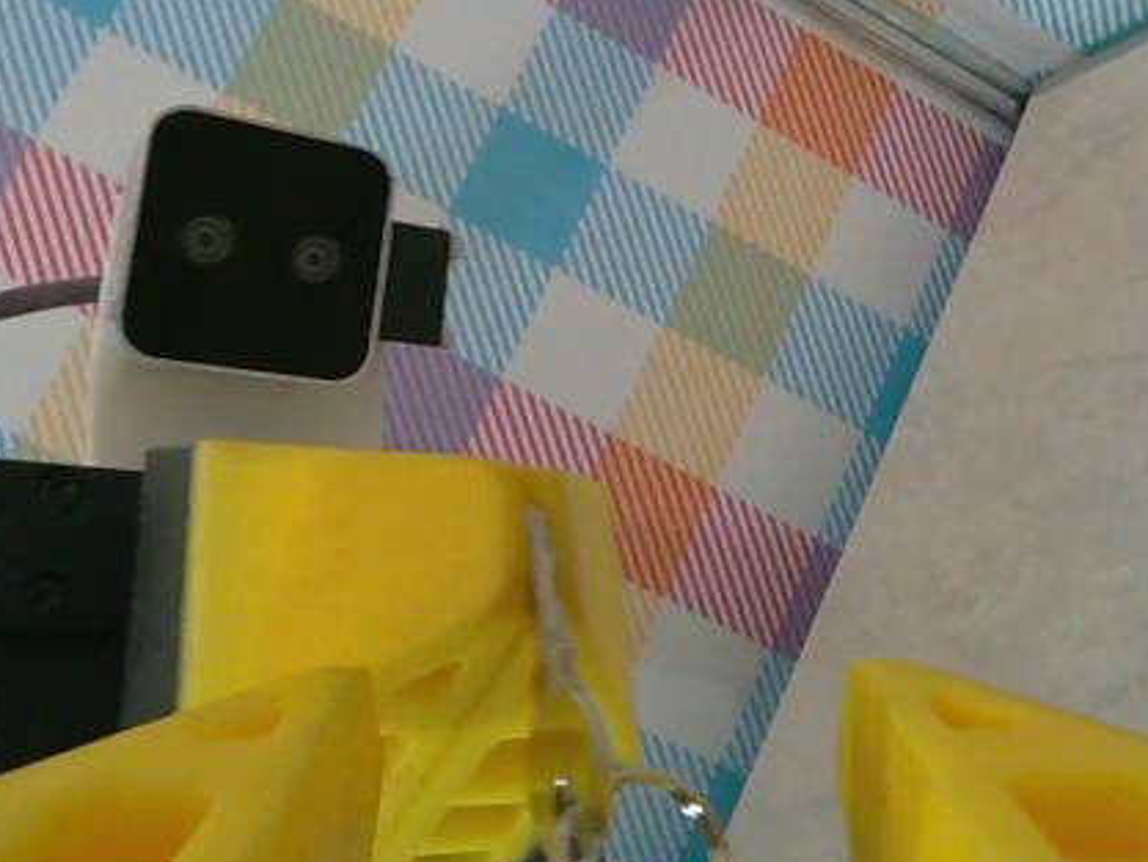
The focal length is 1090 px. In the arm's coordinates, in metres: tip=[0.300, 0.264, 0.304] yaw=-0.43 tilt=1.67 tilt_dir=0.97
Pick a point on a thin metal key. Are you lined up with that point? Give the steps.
Thin metal key: at (554, 615)
Going straight down, the gripper lands at: (604, 717)
Error right in the picture ≈ 0.002 m
Error up in the picture ≈ 0.008 m
Picture right, in the arm's axes = (cos(yaw), sin(yaw)) = (cos(-0.43), sin(-0.43)) = (0.909, -0.417)
Picture up, in the arm's axes = (-sin(yaw), cos(yaw)) = (0.417, 0.909)
Move = error right × picture right + error up × picture up = 0.002 × (0.909, -0.417) + 0.008 × (0.417, 0.909) = (0.005, 0.006) m
Target = tip + move = (0.300, 0.264) + (0.005, 0.006) = (0.305, 0.270) m
Length of the move = √(0.005² + 0.006²) = 0.008 m
Lined up (within 0.02 m)? 0.008 < 0.02, so yes
